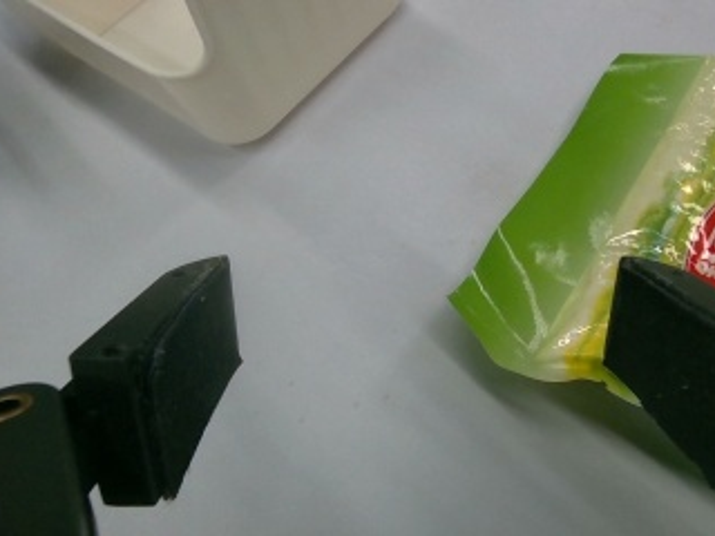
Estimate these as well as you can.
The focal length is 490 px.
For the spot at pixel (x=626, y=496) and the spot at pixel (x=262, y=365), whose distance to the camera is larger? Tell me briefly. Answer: Looks like the spot at pixel (x=262, y=365).
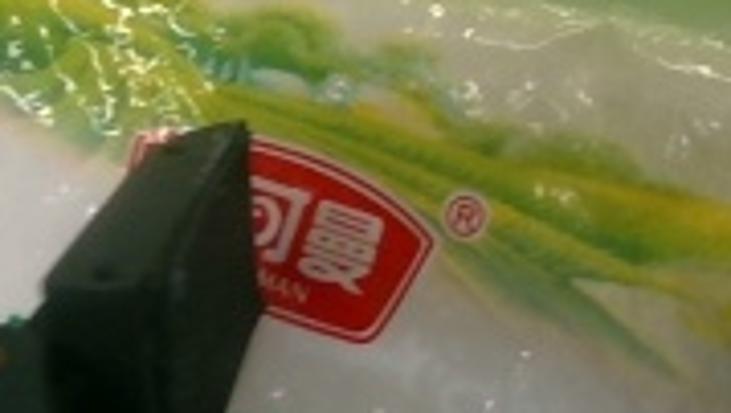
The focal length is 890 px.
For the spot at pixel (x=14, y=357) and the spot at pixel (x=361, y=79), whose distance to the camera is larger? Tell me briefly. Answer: Looks like the spot at pixel (x=361, y=79).
